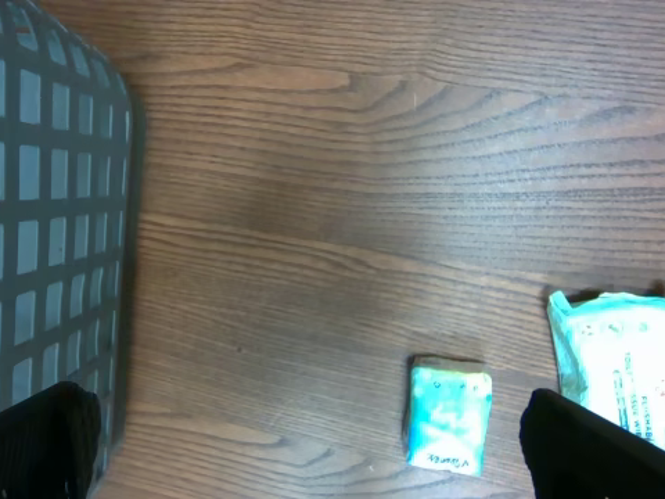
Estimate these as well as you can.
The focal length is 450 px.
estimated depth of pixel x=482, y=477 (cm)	34.4
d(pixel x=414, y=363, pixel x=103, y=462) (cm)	24.8
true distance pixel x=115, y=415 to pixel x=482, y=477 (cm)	28.8
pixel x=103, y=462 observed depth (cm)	33.2
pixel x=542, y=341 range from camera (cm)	32.7
